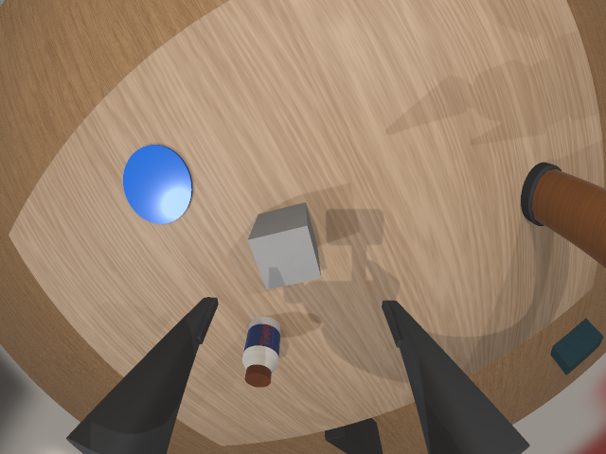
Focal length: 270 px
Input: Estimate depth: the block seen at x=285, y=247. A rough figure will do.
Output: 235 millimetres
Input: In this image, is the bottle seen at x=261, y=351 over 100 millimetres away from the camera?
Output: yes
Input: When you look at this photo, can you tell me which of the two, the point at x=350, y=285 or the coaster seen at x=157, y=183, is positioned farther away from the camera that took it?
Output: the point at x=350, y=285
